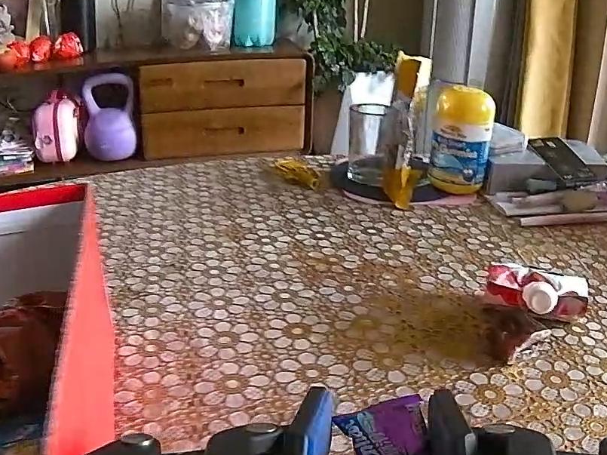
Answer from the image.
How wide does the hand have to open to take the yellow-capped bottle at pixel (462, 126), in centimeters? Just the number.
5.8
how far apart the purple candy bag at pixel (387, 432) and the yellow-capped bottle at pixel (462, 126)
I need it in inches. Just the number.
18.0
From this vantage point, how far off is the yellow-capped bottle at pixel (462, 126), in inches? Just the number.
21.5
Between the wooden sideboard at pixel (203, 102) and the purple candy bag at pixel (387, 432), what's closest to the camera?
purple candy bag
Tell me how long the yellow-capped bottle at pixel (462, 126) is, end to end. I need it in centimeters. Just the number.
11.1
